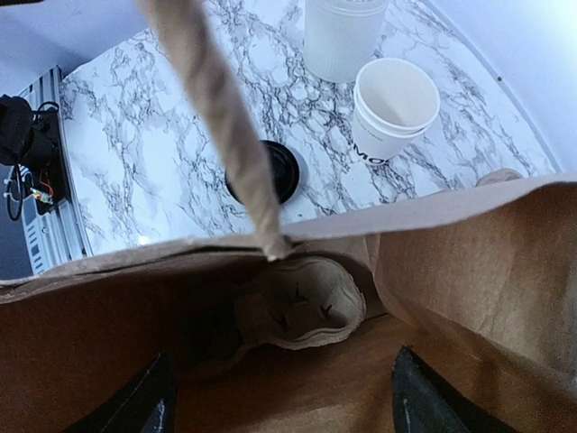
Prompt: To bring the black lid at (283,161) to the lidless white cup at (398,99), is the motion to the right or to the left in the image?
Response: right

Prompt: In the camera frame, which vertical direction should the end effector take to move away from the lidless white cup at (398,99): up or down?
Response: down

